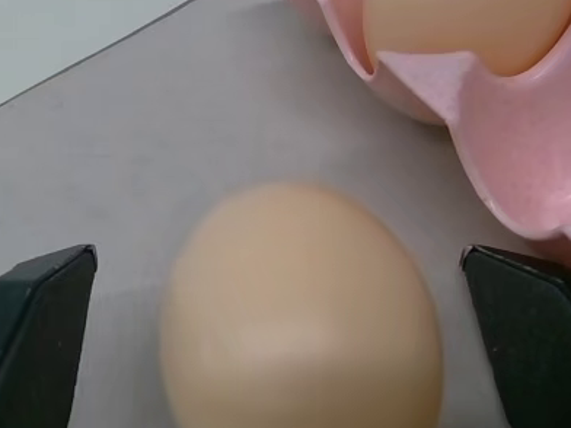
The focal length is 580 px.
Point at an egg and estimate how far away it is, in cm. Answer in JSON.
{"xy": [302, 354], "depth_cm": 7.2}
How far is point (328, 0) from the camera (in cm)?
11.3
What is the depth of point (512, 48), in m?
0.095
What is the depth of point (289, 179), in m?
0.123
